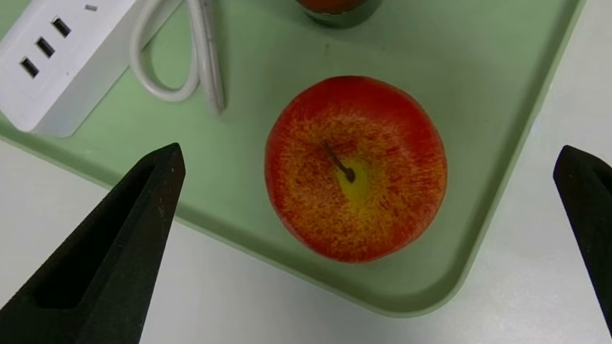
Range to the surface at [242, 176]? A rough figure will do.
11 inches.

how far is it the surface at [521, 79] to the surface at [123, 131]
A rough figure will do.
9 inches.

Compute the depth of the surface at [123, 131] in camera coordinates. A rough figure will do.
11 inches.

depth from camera for the surface at [521, 79]
A rough figure will do.
9 inches.

More than 6.8 inches between the camera and the surface at [266, 109]? Yes or no?
Yes.

